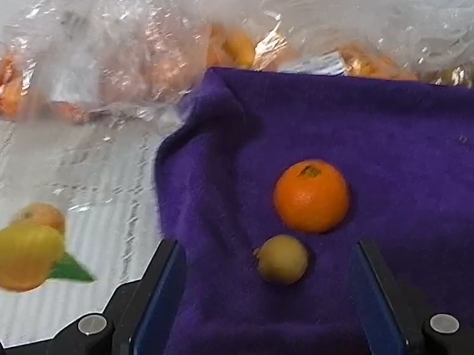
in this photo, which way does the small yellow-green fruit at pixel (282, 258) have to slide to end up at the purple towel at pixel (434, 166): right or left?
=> right
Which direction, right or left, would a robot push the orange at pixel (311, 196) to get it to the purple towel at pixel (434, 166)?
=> right
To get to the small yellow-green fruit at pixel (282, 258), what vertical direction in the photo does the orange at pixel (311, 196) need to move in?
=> down
